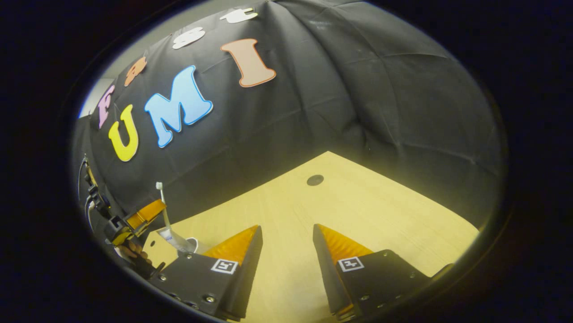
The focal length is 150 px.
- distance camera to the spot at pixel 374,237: 199 millimetres
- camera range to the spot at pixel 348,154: 644 millimetres
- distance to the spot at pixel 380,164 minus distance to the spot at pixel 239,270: 498 millimetres
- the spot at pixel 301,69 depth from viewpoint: 502 millimetres
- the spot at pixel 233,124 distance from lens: 516 millimetres
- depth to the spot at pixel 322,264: 85 millimetres
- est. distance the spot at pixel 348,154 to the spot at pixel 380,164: 167 millimetres
